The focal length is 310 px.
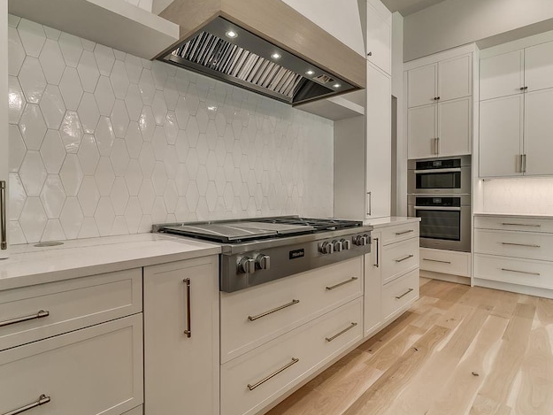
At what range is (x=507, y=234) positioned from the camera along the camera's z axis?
3455 millimetres

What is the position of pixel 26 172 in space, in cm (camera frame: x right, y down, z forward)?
(-103, -14, 126)

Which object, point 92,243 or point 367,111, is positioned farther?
point 367,111

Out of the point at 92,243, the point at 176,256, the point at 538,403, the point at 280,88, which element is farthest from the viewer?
the point at 280,88

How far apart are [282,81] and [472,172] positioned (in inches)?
107

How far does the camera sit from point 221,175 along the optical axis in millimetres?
1983

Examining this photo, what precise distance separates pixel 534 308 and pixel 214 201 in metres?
3.23

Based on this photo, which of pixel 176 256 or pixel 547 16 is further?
pixel 547 16

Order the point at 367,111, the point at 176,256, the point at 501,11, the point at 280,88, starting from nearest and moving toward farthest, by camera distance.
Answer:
the point at 176,256
the point at 280,88
the point at 367,111
the point at 501,11

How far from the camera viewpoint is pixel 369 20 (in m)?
2.57

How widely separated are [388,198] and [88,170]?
8.21 ft

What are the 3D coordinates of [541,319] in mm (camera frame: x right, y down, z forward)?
(2323, 983, 2676)

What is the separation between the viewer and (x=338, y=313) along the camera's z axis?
6.06 feet

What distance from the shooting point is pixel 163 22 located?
1351mm

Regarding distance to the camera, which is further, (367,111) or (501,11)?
(501,11)

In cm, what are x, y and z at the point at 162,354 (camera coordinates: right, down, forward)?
(-38, 49, 103)

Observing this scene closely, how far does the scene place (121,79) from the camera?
5.06ft

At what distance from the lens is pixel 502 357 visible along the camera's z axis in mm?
2066

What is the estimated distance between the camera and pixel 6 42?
991 mm

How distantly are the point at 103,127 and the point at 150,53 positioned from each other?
0.45 metres

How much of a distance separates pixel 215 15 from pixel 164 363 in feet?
4.37

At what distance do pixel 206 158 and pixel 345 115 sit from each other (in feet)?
4.59

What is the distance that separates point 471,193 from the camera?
3625 millimetres
